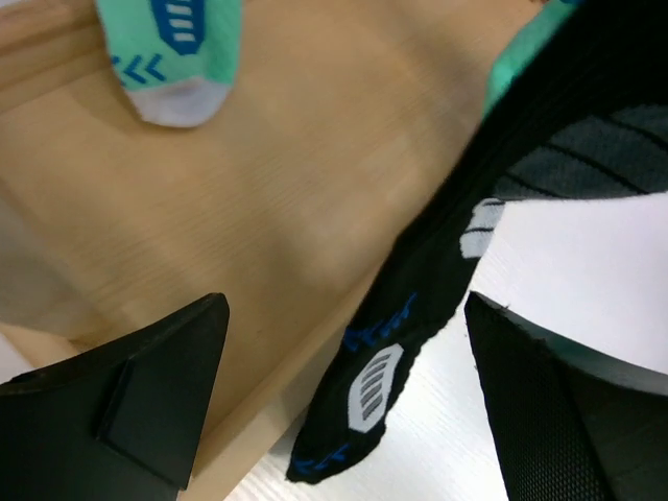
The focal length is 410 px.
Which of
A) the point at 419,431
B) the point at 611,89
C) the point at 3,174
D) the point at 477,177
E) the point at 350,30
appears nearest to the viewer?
the point at 611,89

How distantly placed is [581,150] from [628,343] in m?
0.380

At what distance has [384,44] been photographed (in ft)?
1.104

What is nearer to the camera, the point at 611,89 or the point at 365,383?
the point at 611,89

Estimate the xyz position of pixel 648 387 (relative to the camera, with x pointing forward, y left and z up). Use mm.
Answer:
(67, -51, -23)

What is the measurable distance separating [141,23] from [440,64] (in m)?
0.252

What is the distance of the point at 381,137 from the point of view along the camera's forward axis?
31.3cm

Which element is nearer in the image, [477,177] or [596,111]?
[596,111]

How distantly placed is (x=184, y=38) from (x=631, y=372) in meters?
0.241

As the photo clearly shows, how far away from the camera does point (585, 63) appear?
73 mm

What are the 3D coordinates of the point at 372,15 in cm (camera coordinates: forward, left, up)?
(33.8, -2.7, 19.7)

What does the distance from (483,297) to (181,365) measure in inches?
3.86

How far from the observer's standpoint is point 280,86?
28.8 centimetres

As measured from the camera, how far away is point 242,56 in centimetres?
28.1

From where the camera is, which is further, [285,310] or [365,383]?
[285,310]

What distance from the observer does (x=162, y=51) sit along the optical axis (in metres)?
0.213

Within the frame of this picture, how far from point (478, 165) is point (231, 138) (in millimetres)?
205

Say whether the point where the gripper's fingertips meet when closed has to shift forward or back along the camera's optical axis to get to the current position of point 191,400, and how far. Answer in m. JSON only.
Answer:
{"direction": "back", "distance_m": 0.032}

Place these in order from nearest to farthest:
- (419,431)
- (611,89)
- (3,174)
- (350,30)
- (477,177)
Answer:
1. (611,89)
2. (477,177)
3. (3,174)
4. (419,431)
5. (350,30)

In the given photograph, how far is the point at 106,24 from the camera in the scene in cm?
18.9

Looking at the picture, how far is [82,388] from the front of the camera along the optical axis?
0.071m

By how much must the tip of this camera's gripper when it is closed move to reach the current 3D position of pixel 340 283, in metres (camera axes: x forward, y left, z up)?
(0.122, 0.000, -0.002)

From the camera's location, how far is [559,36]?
0.073 metres

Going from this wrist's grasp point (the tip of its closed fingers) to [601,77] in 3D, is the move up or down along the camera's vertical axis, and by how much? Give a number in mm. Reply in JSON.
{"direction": "up", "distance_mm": 51}

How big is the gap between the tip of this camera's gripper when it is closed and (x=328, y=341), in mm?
78

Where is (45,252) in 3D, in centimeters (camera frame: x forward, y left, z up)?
(20.8, 15.1, 0.0)

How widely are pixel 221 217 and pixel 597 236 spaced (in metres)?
0.355
